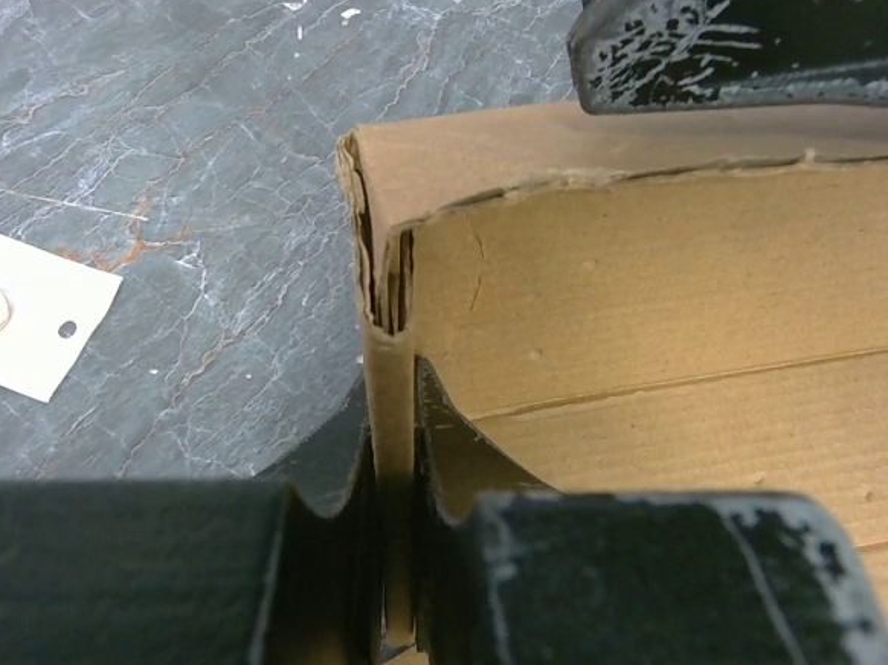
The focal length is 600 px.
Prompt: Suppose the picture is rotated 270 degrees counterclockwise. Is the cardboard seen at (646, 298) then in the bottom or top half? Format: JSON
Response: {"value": "bottom"}

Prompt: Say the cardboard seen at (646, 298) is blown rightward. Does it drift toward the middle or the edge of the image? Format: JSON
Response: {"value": "the edge"}

